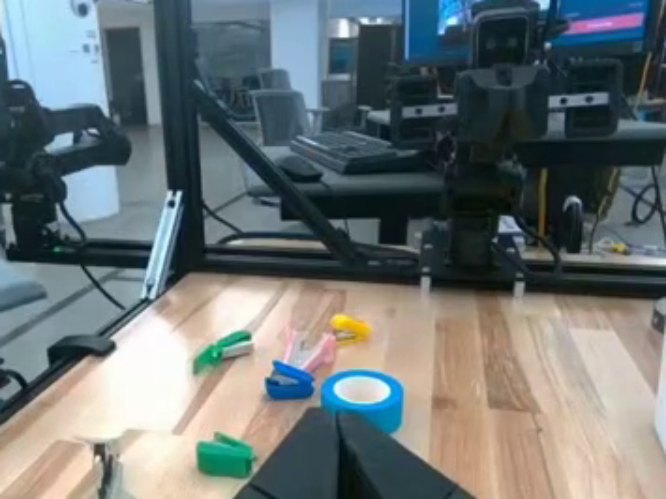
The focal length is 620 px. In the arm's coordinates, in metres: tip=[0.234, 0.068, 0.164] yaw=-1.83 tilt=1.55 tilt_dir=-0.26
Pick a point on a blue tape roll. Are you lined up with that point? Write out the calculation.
Blue tape roll: pixel (361, 391)
Where the gripper would land if lowered straight down: below the picture
Gap right in the picture ≈ 0.052 m
Gap up in the picture ≈ 0.331 m
Picture right, in the arm's axes = (cos(yaw), sin(yaw)) = (cos(-1.83), sin(-1.83)) = (-0.256, -0.967)
Picture up, in the arm's axes = (-sin(yaw), cos(yaw)) = (0.967, -0.256)
Move = gap right × picture right + gap up × picture up = 0.052 × (-0.256, -0.967) + 0.331 × (0.967, -0.256) = (0.307, -0.135) m
Goal = tip + move = (0.234, 0.068) + (0.307, -0.135) = (0.541, -0.067) m
Distance to move = √(0.307² + (-0.135)²) = 0.335 m
Lined up (within 0.02 m)? 0.335 ≥ 0.02, so no
